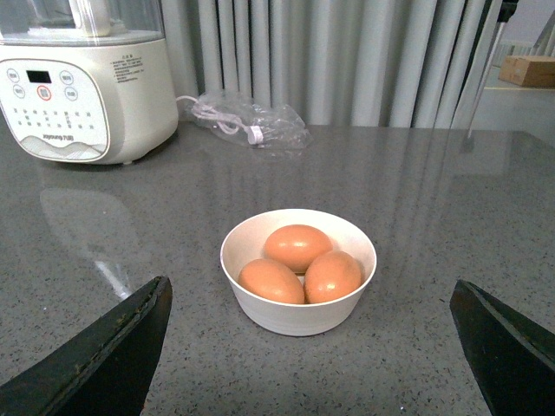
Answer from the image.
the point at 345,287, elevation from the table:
4cm.
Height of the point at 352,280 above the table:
4cm.
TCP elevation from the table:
13cm.
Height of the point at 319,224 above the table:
4cm.
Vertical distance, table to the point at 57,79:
13cm.
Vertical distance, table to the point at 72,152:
4cm.
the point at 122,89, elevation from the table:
12cm.
